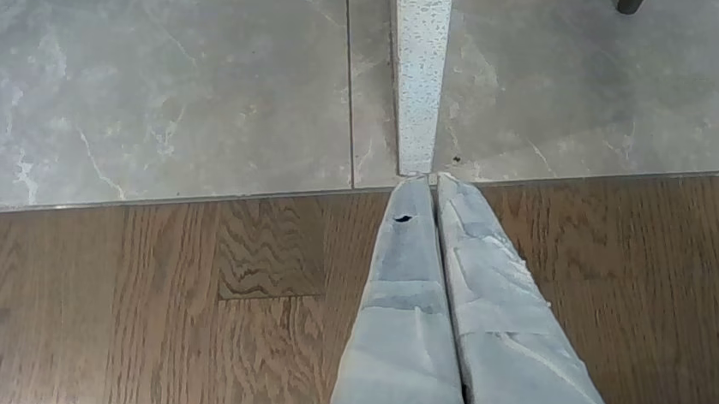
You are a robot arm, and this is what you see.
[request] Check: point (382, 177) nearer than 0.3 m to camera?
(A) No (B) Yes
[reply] (A) No
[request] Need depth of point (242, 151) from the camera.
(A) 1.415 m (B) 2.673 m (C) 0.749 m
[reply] (C) 0.749 m
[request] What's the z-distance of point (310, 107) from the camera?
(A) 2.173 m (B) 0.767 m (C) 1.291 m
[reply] (B) 0.767 m
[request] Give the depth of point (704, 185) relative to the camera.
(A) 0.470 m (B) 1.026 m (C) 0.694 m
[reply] (C) 0.694 m
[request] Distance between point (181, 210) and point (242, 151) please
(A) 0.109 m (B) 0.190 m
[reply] (A) 0.109 m
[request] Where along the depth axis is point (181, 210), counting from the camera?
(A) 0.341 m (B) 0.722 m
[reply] (B) 0.722 m
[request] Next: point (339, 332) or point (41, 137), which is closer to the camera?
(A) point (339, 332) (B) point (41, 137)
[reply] (A) point (339, 332)
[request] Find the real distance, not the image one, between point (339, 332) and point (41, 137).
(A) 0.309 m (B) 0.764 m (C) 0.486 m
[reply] (C) 0.486 m
